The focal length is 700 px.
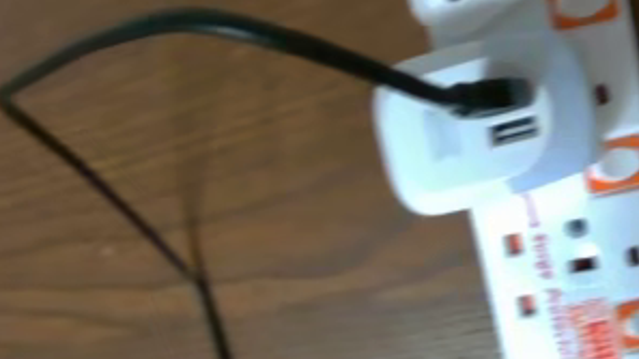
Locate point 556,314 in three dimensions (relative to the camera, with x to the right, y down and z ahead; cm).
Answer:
(8.1, 4.6, 22.9)

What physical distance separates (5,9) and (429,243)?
0.811ft

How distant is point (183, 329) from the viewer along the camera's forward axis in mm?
346

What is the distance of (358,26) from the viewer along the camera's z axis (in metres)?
0.284

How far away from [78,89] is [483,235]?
8.62 inches

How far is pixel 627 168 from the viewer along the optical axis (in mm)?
218

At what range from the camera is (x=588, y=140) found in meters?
0.193

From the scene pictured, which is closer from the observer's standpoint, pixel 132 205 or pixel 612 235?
pixel 612 235

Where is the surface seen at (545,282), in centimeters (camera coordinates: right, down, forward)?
(7.8, 3.5, 23.0)

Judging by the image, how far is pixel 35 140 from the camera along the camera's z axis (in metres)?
0.379

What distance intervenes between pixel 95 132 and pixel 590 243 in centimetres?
24.3

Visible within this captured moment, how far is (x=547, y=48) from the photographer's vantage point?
0.648ft

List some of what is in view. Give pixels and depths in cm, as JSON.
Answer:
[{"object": "white adapter plug", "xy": [457, 145], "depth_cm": 20.9}]

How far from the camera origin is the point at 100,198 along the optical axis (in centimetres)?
36.2

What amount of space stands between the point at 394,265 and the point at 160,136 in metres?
0.129

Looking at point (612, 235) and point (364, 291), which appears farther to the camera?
point (364, 291)

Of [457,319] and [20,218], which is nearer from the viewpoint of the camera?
[457,319]

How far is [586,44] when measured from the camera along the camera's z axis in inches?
8.64
